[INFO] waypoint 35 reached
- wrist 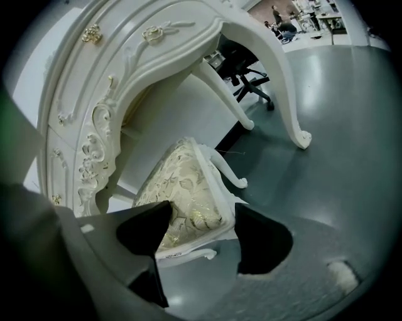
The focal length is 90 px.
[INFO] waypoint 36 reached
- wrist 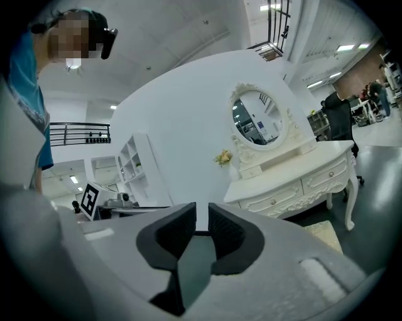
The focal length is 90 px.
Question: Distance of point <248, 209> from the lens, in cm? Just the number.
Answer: 50.3

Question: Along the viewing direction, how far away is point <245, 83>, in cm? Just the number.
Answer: 73.6

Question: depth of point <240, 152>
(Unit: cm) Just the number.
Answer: 86.8

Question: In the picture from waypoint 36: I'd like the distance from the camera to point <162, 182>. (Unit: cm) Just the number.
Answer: 136.5

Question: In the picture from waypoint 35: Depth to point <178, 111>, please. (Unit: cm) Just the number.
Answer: 51.2

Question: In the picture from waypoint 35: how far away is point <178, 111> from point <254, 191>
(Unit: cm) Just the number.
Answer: 59.3

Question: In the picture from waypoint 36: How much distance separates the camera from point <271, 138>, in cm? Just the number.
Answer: 75.6

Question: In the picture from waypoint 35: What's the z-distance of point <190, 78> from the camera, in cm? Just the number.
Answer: 44.3

